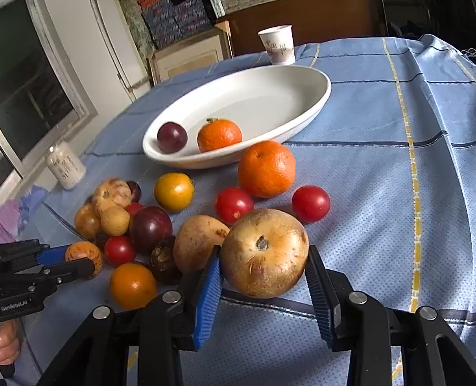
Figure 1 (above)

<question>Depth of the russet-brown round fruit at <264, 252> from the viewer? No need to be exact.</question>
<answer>Roughly 10 cm</answer>
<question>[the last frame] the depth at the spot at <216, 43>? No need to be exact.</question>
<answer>Roughly 122 cm</answer>
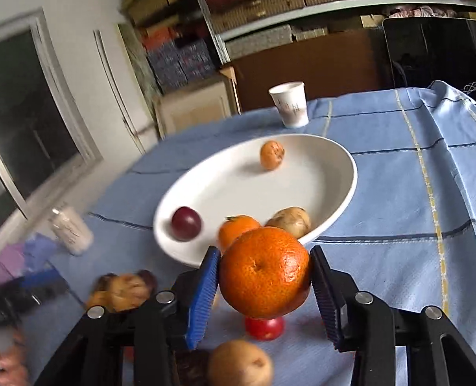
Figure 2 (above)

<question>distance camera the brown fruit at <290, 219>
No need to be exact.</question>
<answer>Roughly 20 cm</answer>
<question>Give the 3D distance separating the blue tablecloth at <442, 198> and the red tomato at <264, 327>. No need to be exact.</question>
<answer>Roughly 22 cm</answer>
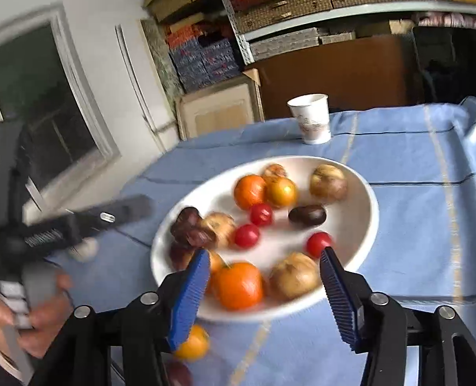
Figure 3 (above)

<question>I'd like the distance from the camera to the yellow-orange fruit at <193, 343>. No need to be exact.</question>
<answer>Roughly 17 cm</answer>
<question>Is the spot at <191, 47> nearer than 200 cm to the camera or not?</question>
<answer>Yes</answer>
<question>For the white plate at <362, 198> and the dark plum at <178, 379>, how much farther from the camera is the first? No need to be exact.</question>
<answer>Roughly 9 cm</answer>
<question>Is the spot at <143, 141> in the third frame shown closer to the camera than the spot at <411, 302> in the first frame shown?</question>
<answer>No</answer>
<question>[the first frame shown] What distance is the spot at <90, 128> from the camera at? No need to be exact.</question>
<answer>Roughly 128 cm</answer>
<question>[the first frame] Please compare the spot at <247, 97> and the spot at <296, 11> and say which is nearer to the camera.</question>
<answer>The spot at <247, 97></answer>
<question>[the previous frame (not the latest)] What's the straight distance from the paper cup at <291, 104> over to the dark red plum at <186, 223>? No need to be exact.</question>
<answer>Roughly 32 cm</answer>
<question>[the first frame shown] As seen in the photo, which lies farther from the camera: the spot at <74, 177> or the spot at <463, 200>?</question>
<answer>The spot at <74, 177></answer>
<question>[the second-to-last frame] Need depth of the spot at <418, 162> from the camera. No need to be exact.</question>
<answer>Roughly 25 cm</answer>
